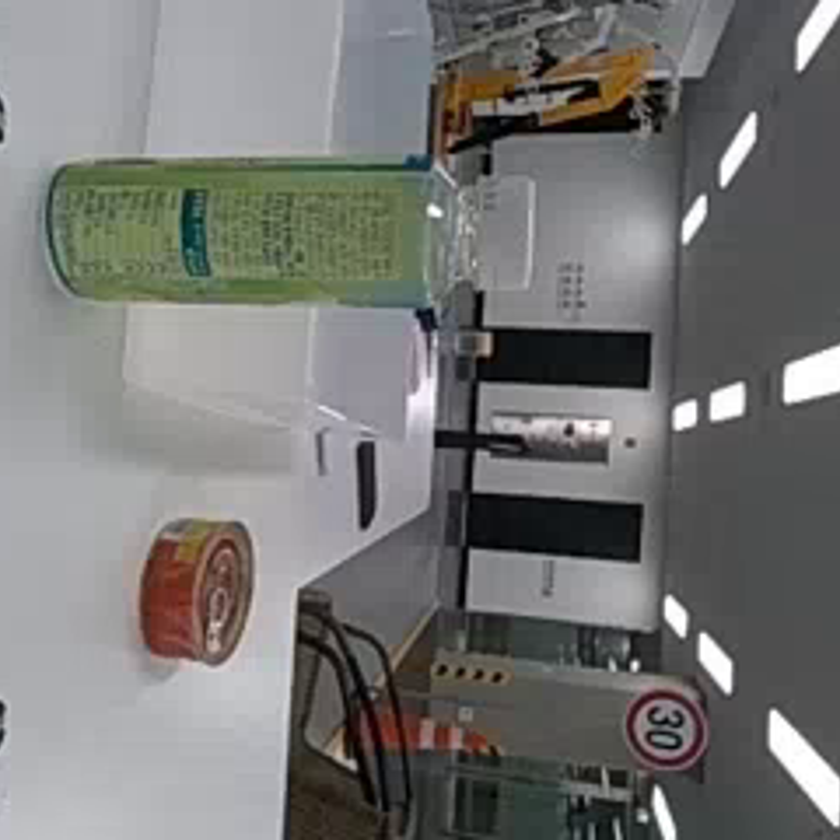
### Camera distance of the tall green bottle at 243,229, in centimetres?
around 25.6 cm

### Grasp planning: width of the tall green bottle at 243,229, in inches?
around 1.9 in

